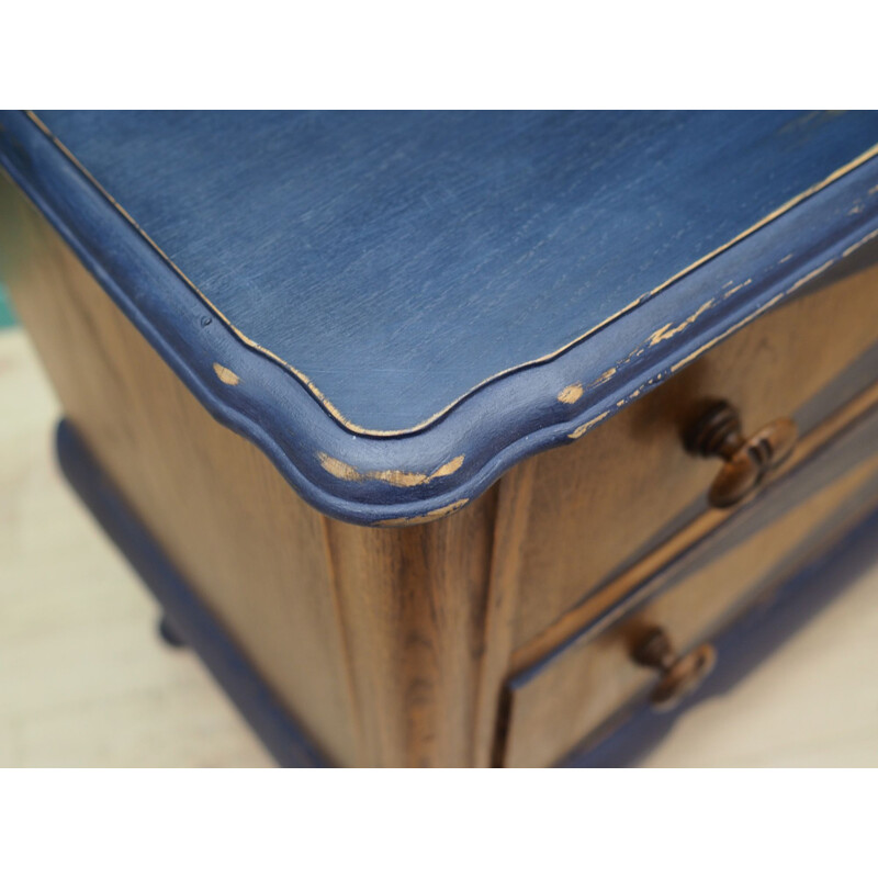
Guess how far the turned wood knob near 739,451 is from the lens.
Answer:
54.9 cm
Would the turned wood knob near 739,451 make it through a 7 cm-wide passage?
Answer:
Yes
